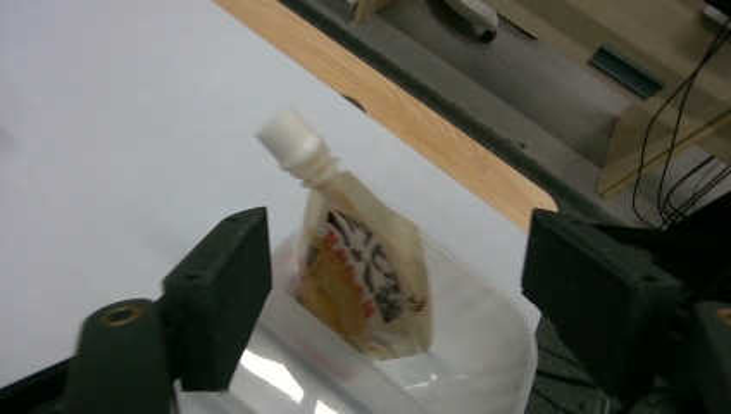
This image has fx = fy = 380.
1. Say the depth of the point at (80, 249).
9.2 in
2. distance camera the point at (728, 140)
42.8 in
3. The point at (588, 321) is how far from the camera?
3.0 in
4. How big is the depth gap between the point at (283, 30) and the point at (347, 168)?
3.9 in
